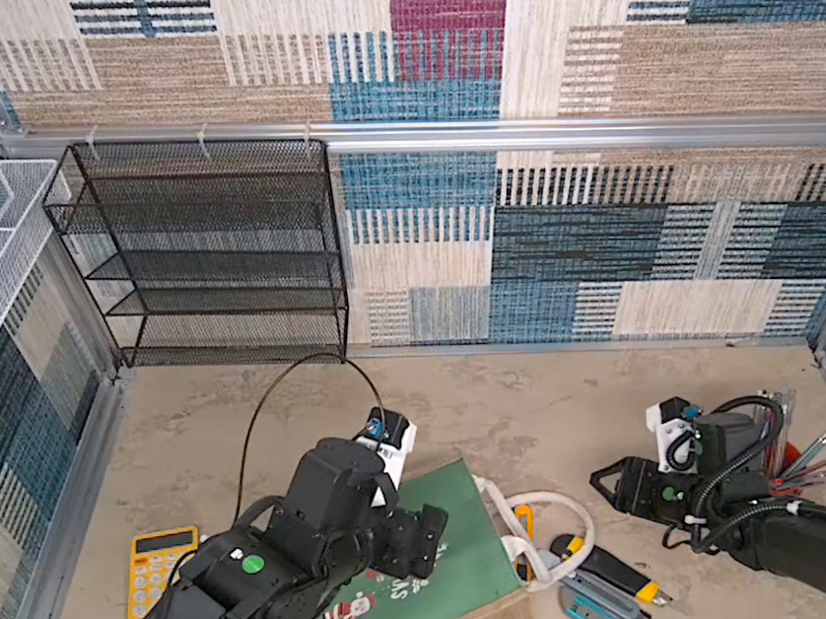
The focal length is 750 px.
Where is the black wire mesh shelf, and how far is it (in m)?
(187, 250), 1.114 m
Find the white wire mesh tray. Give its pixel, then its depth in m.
(12, 205), 0.937 m
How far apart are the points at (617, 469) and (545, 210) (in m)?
0.410
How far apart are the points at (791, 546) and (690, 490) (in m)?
0.184
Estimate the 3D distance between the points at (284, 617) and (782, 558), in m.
0.436
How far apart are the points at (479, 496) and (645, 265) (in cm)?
48.7
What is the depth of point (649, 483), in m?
0.858
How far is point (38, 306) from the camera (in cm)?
106.9
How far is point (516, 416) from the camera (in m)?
1.151
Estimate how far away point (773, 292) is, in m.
1.204
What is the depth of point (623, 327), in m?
1.254
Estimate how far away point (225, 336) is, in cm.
124.9
